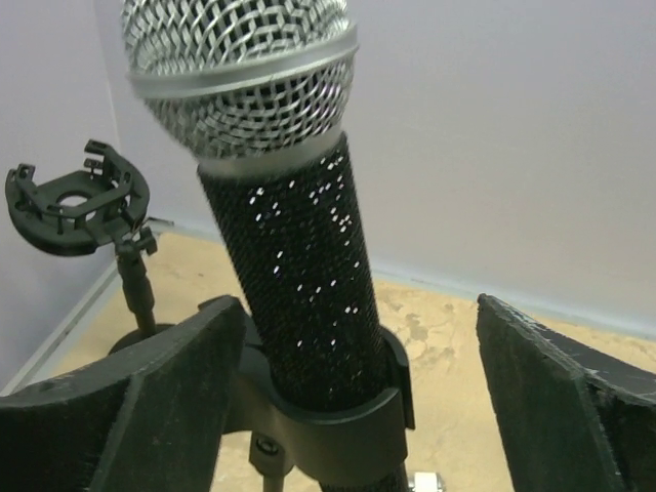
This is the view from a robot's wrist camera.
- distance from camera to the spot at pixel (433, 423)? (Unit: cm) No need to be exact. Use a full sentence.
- In camera coordinates, the spot at pixel (433, 423) has a depth of 50 cm.
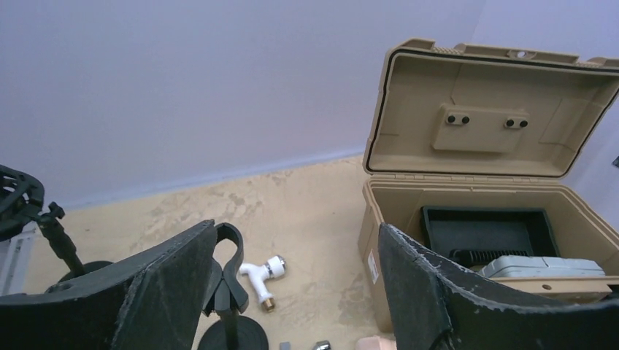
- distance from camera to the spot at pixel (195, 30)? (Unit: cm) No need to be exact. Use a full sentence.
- In camera coordinates, the spot at pixel (195, 30) has a depth of 60 cm.
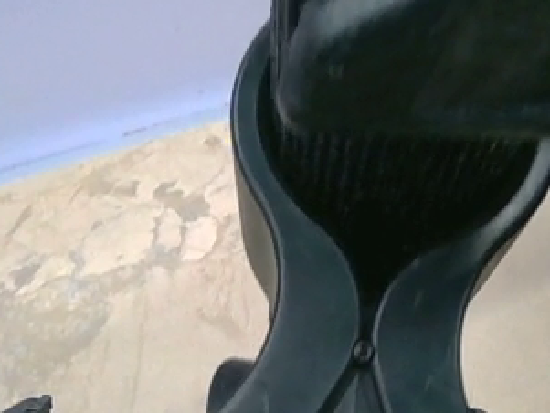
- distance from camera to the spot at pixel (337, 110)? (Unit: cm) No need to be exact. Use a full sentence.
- In camera coordinates, the spot at pixel (337, 110) has a depth of 7 cm.
